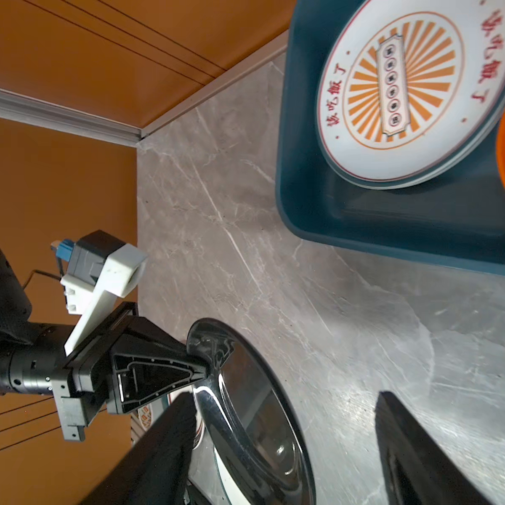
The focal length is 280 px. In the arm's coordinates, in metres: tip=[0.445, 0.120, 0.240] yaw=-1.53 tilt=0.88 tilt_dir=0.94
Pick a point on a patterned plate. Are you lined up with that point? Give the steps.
Patterned plate: pixel (424, 65)
Going straight down, the gripper lands at: (450, 308)
Gap right in the image: about -0.008 m
Gap up in the image: about 0.198 m
Image right, in the arm's axes = (cos(yaw), sin(yaw)) = (cos(-1.53), sin(-1.53)) = (0.041, -0.999)
Image up, in the arm's axes = (-sin(yaw), cos(yaw)) = (0.999, 0.041)
Move = gap right * image right + gap up * image up = -0.008 * (0.041, -0.999) + 0.198 * (0.999, 0.041) = (0.197, 0.016) m
New position = tip + move = (0.445, 0.120) + (0.197, 0.016) = (0.642, 0.136) m
Distance to move = sqrt(0.197^2 + 0.016^2) = 0.198 m
Lined up (within 0.02 m)? 0.198 >= 0.02, so no
